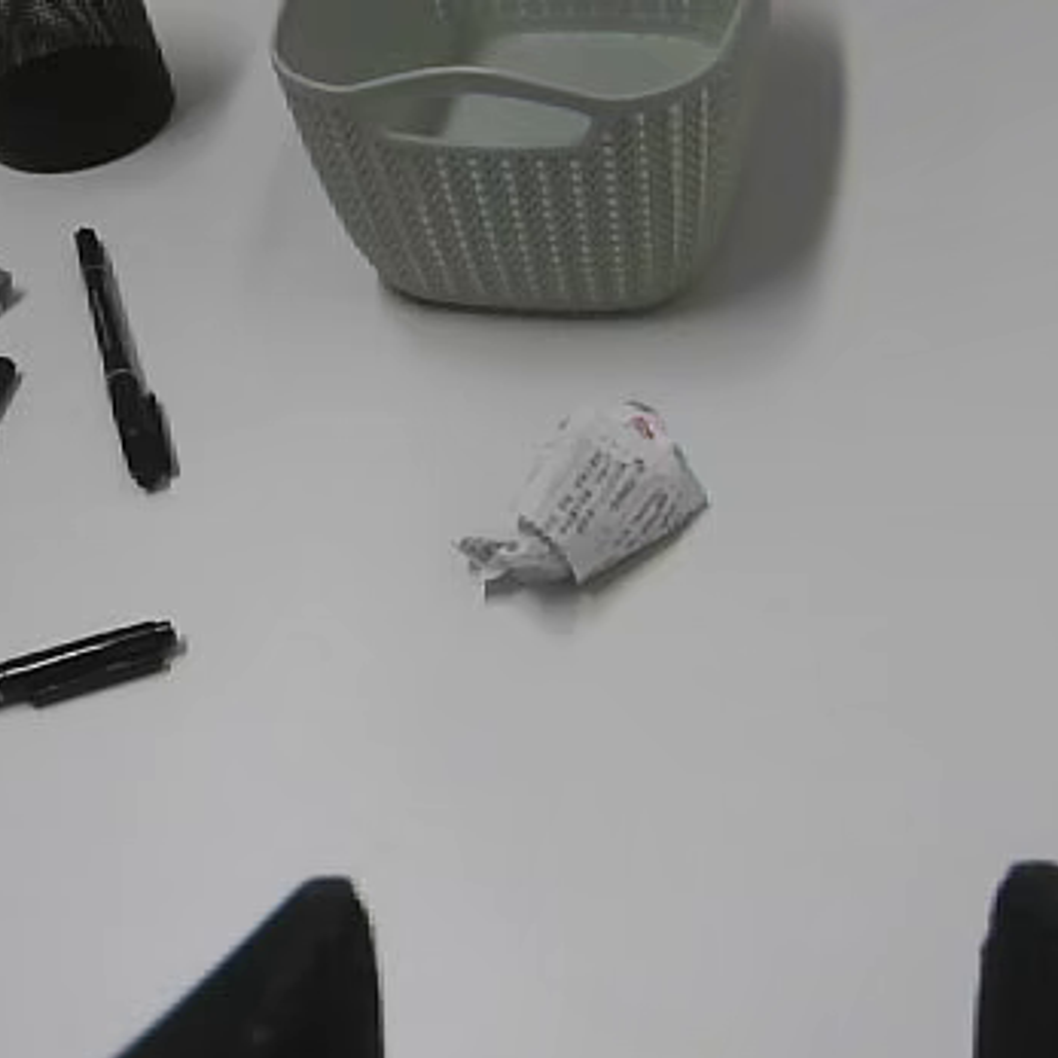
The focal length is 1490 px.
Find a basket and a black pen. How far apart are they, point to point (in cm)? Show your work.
Basket: at (519, 153), depth ≈ 45.4 cm
Black pen: at (138, 419), depth ≈ 48.2 cm
Difference in the image plane ≈ 14.6 cm
Depth difference = 48.2 - 45.4 = 2.8 cm
Total distance = sqrt(difference in the image plane^2 + depth difference^2) = sqrt(14.6^2 + 2.8^2) = 14.9 cm
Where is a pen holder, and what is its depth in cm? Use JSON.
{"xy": [59, 77], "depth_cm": 56.2}
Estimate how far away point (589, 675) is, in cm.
41.7
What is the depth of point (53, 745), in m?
0.414
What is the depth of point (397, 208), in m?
0.481
